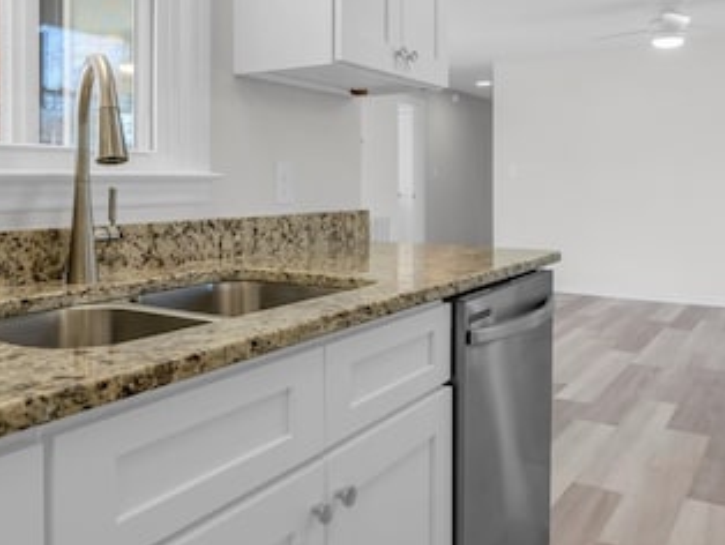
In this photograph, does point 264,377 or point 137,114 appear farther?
point 137,114

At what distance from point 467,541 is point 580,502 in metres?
1.20

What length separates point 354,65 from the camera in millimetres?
1887

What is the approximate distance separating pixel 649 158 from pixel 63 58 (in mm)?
6190

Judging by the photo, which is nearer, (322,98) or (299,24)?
(299,24)

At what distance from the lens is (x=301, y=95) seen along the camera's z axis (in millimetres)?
2277

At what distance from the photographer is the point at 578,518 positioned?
2630mm

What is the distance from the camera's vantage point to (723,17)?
18.6 ft

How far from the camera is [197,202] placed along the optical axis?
1.92m

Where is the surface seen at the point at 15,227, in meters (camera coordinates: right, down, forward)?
(-0.71, -0.09, 1.48)

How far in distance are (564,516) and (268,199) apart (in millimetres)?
1467

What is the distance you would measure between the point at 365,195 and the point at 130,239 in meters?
4.57

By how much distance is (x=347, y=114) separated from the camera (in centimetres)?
250

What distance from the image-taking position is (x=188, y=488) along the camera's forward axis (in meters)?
0.93

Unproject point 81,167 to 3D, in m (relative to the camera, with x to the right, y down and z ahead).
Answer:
(-0.56, -0.21, 1.43)

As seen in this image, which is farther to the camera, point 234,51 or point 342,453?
point 234,51

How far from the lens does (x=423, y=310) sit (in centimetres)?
149

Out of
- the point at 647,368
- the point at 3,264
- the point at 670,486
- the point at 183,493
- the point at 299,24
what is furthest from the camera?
the point at 647,368

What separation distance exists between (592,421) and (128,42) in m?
2.73

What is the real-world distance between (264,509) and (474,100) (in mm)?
10065

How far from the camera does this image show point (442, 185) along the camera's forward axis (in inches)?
386

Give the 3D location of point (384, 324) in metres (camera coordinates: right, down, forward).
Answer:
(0.04, 0.09, 1.35)

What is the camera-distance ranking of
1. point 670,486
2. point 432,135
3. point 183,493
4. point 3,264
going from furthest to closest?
point 432,135, point 670,486, point 3,264, point 183,493
